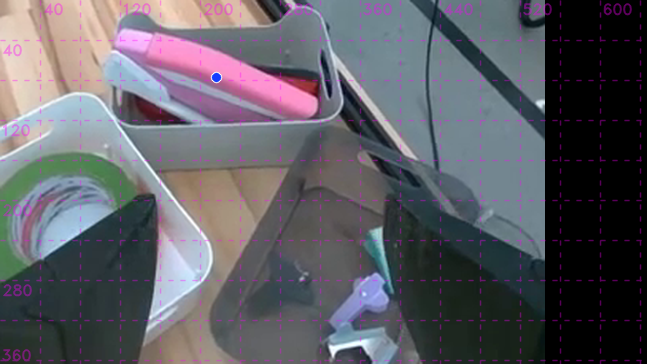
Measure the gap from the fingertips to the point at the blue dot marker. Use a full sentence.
The gap between the jaw tips and the point at the blue dot marker is about 31.7 cm.
